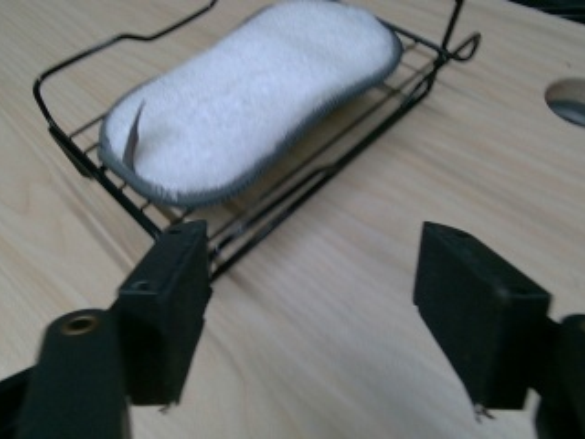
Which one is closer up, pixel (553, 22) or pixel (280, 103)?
Pixel (280, 103)
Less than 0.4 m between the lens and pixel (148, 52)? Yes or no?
Yes
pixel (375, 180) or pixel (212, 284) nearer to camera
Pixel (212, 284)
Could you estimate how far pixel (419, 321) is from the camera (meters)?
0.181 m
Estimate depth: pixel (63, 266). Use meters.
0.200 m
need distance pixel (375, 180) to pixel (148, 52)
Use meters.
0.204 m
